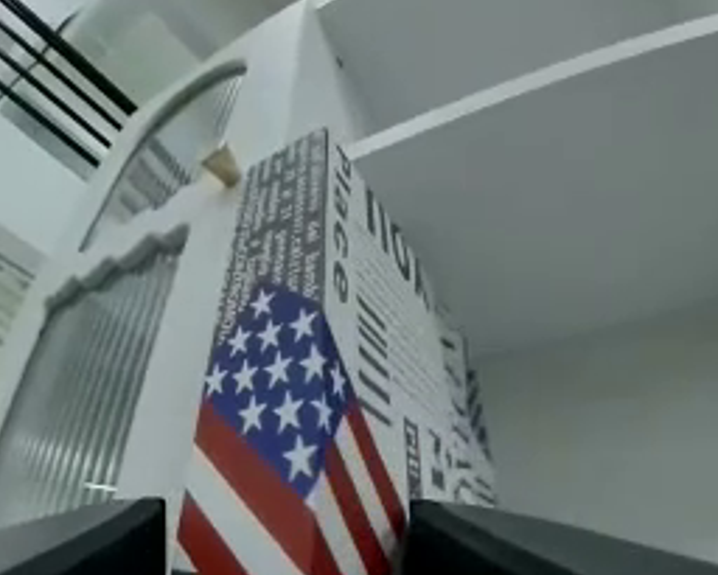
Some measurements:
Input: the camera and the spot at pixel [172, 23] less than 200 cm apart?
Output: no
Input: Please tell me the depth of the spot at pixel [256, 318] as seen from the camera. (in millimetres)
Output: Maybe 104 mm.
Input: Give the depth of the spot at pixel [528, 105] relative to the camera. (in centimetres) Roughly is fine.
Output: It's roughly 21 cm from the lens.
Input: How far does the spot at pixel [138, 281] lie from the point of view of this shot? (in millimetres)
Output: About 259 mm from the camera.
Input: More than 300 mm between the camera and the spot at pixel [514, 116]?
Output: no
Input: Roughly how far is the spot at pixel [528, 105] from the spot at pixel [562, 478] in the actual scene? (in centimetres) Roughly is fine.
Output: ~27 cm
